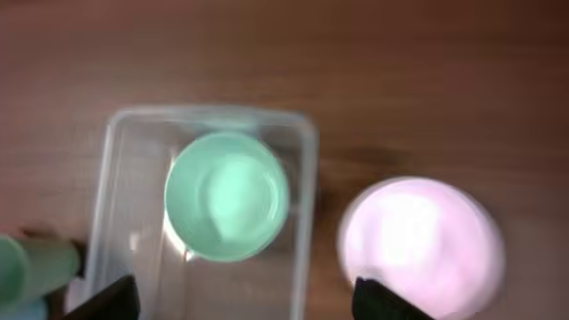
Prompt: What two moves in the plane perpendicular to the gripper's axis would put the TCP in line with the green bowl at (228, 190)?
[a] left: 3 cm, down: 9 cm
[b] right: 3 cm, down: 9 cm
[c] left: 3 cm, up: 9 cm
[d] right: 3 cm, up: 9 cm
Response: [a]

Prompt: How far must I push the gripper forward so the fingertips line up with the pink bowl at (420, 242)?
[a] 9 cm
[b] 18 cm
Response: [b]

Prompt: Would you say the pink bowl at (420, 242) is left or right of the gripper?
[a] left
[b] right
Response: [b]

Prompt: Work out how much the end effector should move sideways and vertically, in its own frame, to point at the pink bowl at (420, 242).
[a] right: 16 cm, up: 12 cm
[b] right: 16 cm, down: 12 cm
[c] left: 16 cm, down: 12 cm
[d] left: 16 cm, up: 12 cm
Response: [b]

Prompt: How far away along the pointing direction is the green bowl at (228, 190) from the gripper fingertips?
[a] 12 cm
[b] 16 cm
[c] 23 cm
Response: [c]

